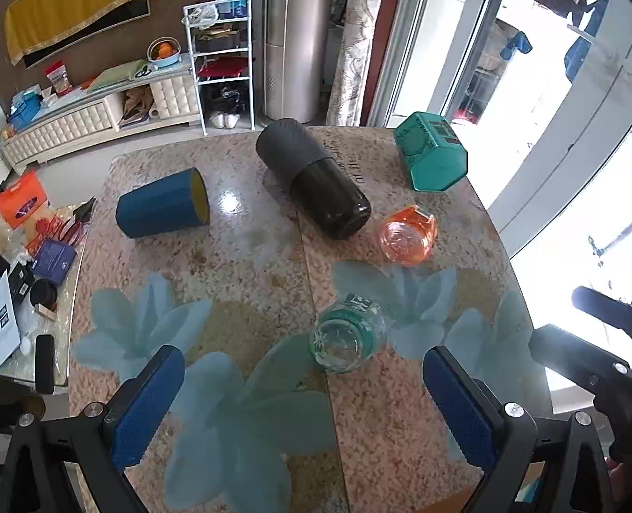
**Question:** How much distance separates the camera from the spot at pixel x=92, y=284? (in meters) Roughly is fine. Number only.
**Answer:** 0.30

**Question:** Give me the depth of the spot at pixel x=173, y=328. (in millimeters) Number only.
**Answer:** 292

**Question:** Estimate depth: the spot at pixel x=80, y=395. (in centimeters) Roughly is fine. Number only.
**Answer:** 23

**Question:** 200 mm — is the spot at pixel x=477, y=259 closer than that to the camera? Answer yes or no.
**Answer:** no

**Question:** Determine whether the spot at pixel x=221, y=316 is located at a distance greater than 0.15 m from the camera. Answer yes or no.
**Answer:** yes

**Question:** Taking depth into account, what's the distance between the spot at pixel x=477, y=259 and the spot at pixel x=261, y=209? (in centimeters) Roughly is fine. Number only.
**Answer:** 33

